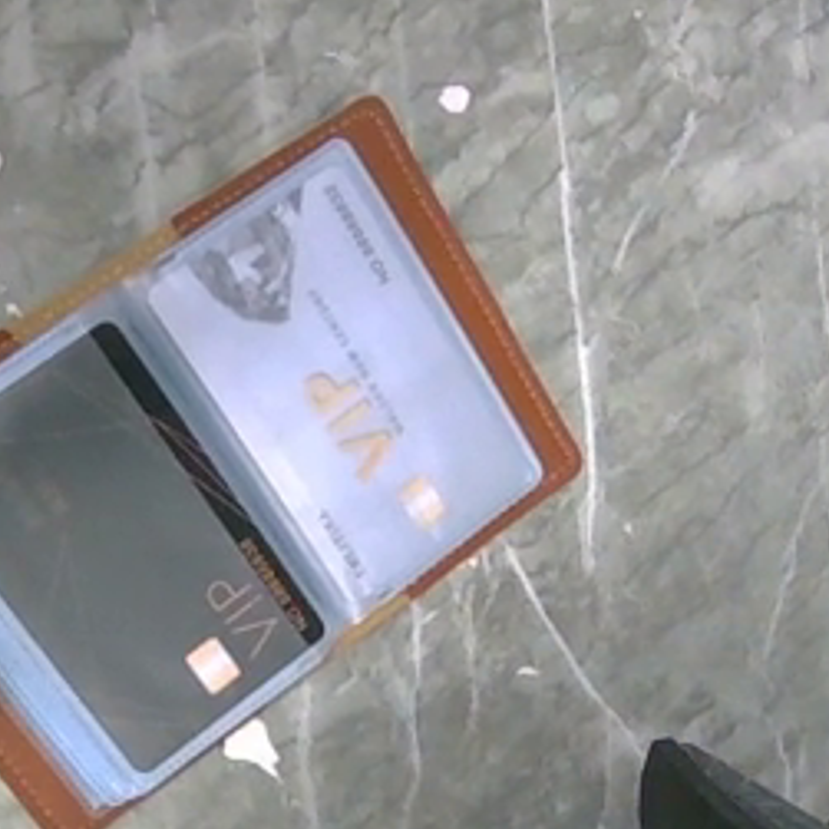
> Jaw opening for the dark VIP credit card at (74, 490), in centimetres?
Roughly 5.3 cm.
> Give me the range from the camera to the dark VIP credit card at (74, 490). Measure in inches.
Roughly 10.9 in.
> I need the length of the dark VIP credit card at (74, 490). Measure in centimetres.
Roughly 8.4 cm.
